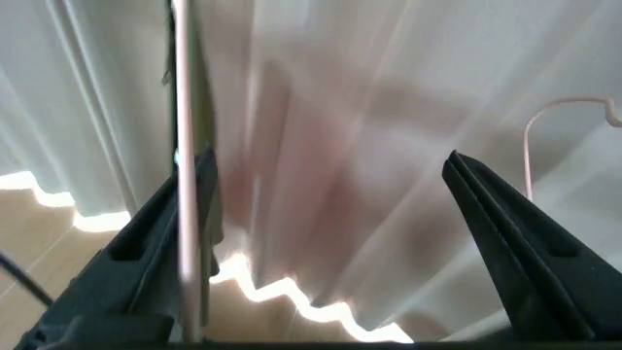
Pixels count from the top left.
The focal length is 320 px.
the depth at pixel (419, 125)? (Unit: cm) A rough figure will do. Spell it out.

forty-seven centimetres

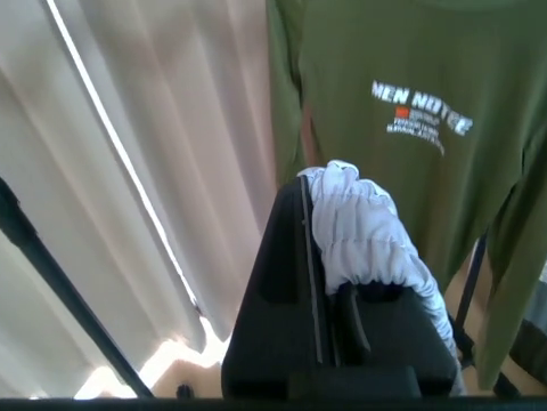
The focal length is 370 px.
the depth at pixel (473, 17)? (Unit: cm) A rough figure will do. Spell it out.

thirty-five centimetres

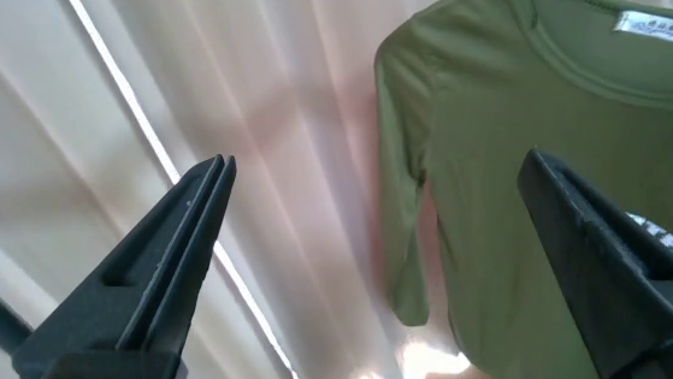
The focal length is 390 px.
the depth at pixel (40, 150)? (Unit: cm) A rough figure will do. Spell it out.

forty-eight centimetres

